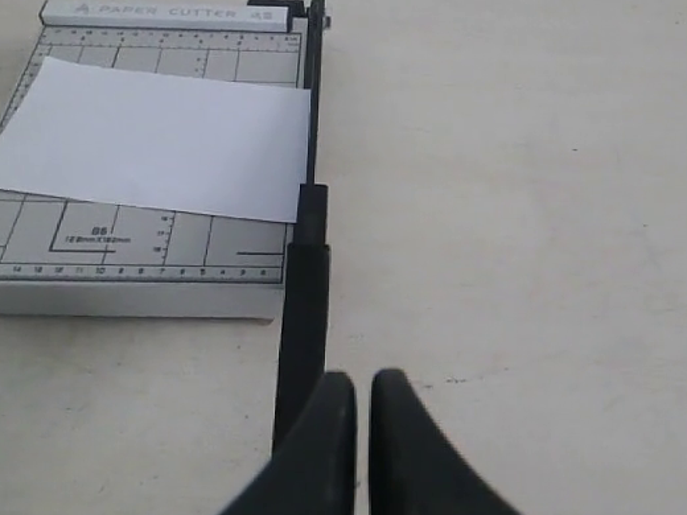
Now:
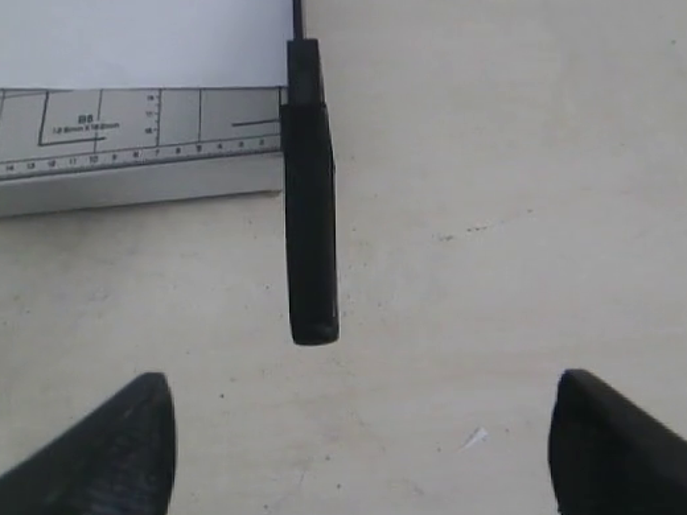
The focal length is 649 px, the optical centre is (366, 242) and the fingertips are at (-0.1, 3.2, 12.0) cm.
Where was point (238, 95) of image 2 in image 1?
[247, 226]
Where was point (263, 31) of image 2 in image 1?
[277, 172]
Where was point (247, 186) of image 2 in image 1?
[242, 312]
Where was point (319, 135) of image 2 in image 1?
[321, 275]
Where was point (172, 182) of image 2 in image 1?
[171, 301]
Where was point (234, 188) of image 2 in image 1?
[229, 312]
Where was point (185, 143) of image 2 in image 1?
[190, 265]
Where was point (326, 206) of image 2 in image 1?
[320, 343]
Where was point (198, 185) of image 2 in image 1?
[195, 306]
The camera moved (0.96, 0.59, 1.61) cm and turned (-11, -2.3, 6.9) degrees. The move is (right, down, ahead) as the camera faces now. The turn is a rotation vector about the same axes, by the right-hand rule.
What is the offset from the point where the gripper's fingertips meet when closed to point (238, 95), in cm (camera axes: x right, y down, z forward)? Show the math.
Same point in image 1: (247, 226)
Lens distortion: small
With the camera's turn undone = (247, 226) rotated by (11, 2.3, -6.9) degrees = (263, 113)
Disparity in x = 263 − 238 = 25 px
Pixels from centre = 263 − 366 = -103 px
Depth = (focal length × move right − pixels from centre × move ahead) / disparity = (649 × 0.96 − (-103) × 1.61) / 25 = (623.04 − (-165.83)) / 25 = 788.87 / 25 = 31.6 cm
Right of the camera = (x − centre x) × depth / focal length = (238 − 366) × 31.6 / 649 = -6.2 cm
Down from the camera = (y − centre y) × depth / focal length = (95 − 242) × 31.6 / 649 = -7.2 cm
Offset = (right, down, depth) − fingertips = (-6.2, -7.2, 31.6) − (-0.1, 3.2, 12.0) = (-6.1, -10.4, 19.6) cm
Would closing now pinch that exact spot? no
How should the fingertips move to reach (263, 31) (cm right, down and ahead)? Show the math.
Same point in image 1: (277, 172)
Lens distortion: small
With the camera's turn undone = (277, 172) rotated by (11, 2.3, -6.9) degrees = (285, 53)
Disparity in x = 285 − 263 = 22 px
Pixels from centre = 285 − 366 = -81 px
Depth = (focal length × move right − pixels from centre × move ahead) / disparity = (649 × 0.96 − (-81) × 1.61) / 22 = (623.04 − (-130.41)) / 22 = 753.45 / 22 = 34.2 cm
Right of the camera = (x − centre x) × depth / focal length = (263 − 366) × 34.2 / 649 = -5.4 cm
Down from the camera = (y − centre y) × depth / focal length = (31 − 242) × 34.2 / 649 = -11.1 cm
Offset = (right, down, depth) − fingertips = (-5.4, -11.1, 34.2) − (-0.1, 3.2, 12.0) = (-5.3, -14.3, 22.2) cm
Would closing now pinch that exact spot? no
